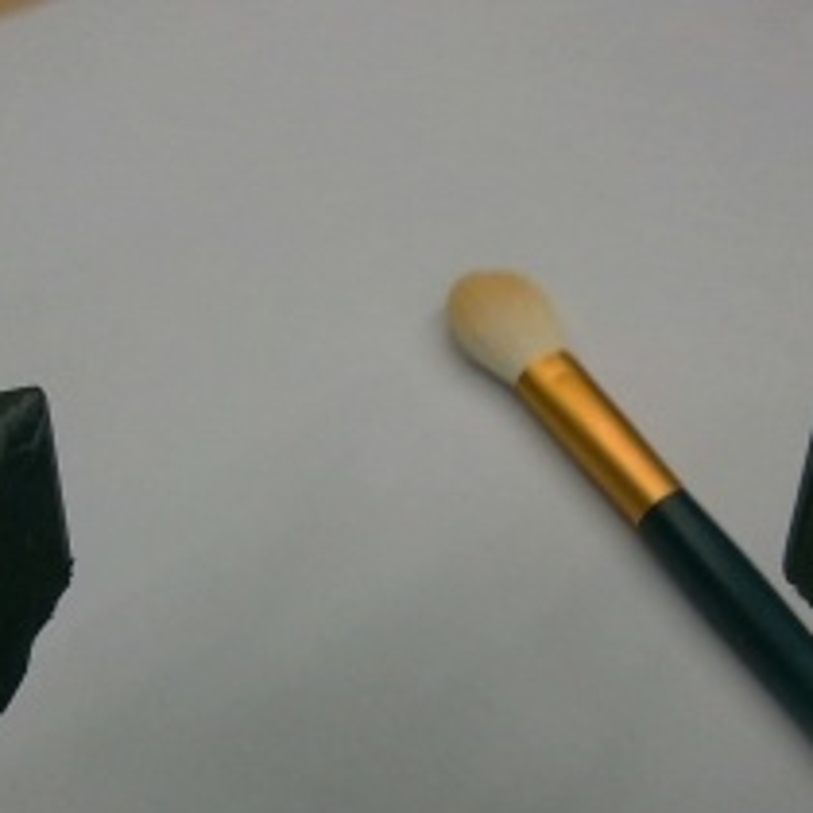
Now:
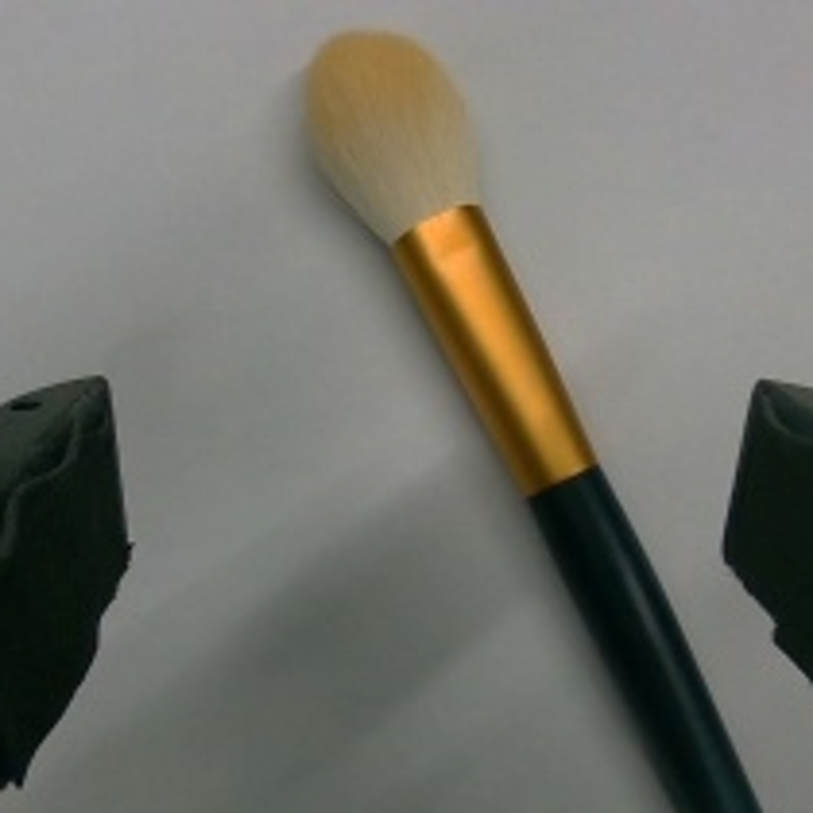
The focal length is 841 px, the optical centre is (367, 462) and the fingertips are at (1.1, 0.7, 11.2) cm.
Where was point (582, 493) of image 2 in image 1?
[681, 512]
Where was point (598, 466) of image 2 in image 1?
[683, 488]
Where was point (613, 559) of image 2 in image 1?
[716, 556]
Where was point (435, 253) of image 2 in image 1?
[546, 380]
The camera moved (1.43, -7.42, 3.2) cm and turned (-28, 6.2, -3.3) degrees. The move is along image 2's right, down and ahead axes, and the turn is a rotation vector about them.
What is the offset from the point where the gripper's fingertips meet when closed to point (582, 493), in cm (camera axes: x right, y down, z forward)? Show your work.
In image 1: (681, 512)
Lens distortion: small
Without the rotation = (681, 512) rotated by (28, -6.2, 3.3) degrees = (612, 100)
Shift in y = 100 − 493 = -393 px
Pixels from centre = 100 − 462 = -362 px
Depth = (focal length × move down − pixels from centre × move ahead) / shift = (841 × (-7.42) − (-362) × 3.2) / (-393) = (-6240.22 − (-1158.4)) / (-393) = -5081.82 / (-393) = 12.9 cm
Right of the camera = (x − centre x) × depth / focal length = (582 − 367) × 12.9 / 841 = 3.3 cm
Down from the camera = (y − centre y) × depth / focal length = (493 − 462) × 12.9 / 841 = 0.5 cm
From the fingertips = (right, down, depth) − fingertips = (3.3, 0.5, 12.9) − (1.1, 0.7, 11.2) = (2.2, -0.2, 1.7) cm
Is that point where the fingertips would close? no
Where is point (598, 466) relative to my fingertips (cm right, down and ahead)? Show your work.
In image 1: (683, 488)
Lens distortion: small
Without the rotation = (683, 488) rotated by (28, -6.2, 3.3) degrees = (619, 73)
Shift in y = 73 − 466 = -393 px
Pixels from centre = 73 − 462 = -389 px
Depth = (focal length × move down − pixels from centre × move ahead) / shift = (841 × (-7.42) − (-389) × 3.2) / (-393) = (-6240.22 − (-1244.8)) / (-393) = -4995.42 / (-393) = 12.7 cm
Right of the camera = (x − centre x) × depth / focal length = (598 − 367) × 12.7 / 841 = 3.5 cm
Down from the camera = (y − centre y) × depth / focal length = (466 − 462) × 12.7 / 841 = 0.1 cm
From the fingertips = (right, down, depth) − fingertips = (3.5, 0.1, 12.7) − (1.1, 0.7, 11.2) = (2.4, -0.6, 1.5) cm
Is that point where the fingertips would close? no
